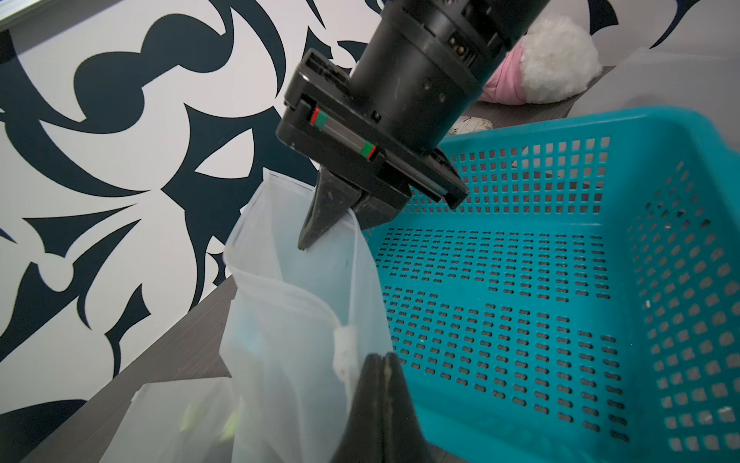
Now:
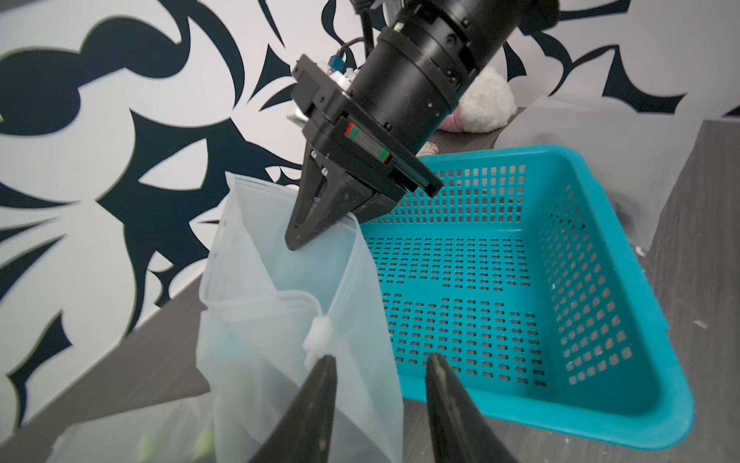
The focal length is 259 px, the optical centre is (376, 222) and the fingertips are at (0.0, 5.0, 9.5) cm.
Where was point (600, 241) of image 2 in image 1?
[736, 246]
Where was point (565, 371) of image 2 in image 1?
[663, 428]
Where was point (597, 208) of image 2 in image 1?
[733, 195]
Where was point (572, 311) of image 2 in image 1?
[680, 345]
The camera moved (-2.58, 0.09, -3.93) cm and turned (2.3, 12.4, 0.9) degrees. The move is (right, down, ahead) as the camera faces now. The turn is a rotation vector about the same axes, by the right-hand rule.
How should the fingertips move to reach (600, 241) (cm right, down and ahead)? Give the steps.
Same point in image 1: (736, 246)
Lens distortion: small, but non-square pixels can throw off triangulation
Depth: about 21.2 cm
Right of the camera = (x - centre x) * depth / focal length = (600 - 376) * 21.2 / 259 = 18.3 cm
Down from the camera = (y - centre y) * depth / focal length = (241 - 222) * 21.2 / 259 = 1.6 cm
Offset = (right, down, depth) - fingertips = (18.3, 1.6, 21.2) - (0.0, 5.0, 9.5) = (18.3, -3.4, 11.7) cm
If I closed now, would that point be between the fingertips? no
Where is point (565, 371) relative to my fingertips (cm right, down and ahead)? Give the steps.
Same point in image 1: (663, 428)
Lens distortion: small
Without the rotation = (663, 428) rotated by (-2.3, -12.4, -0.9) degrees = (569, 402)
Shift in y = 402 - 371 = 31 px
Pixels from centre = 402 - 222 = 180 px
Depth = (focal length * move down - pixels from centre * move ahead) / shift = (259 * 0.09 - 180 * (-3.93)) / 31 = (23.31 - (-707.4)) / 31 = 730.71 / 31 = 23.6 cm
Right of the camera: about 17.2 cm
Down from the camera: about 12.8 cm
Offset = (right, down, depth) - fingertips = (17.2, 12.8, 23.6) - (0.0, 5.0, 9.5) = (17.2, 7.8, 14.1) cm
If I closed now, would that point be between the fingertips? no
